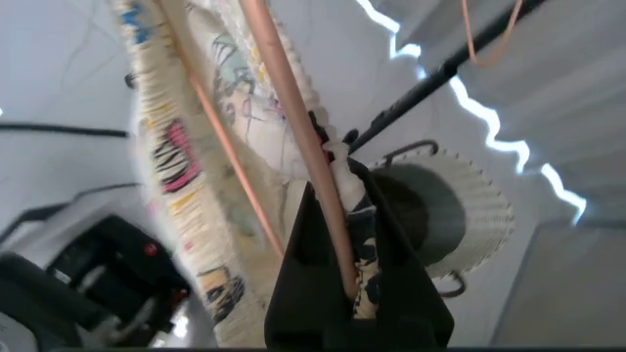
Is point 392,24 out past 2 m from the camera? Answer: Nope.
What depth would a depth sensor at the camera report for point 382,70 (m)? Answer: 1.31 m.
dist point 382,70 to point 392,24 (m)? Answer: 0.21 m.
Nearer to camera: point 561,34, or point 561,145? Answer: Point 561,34.
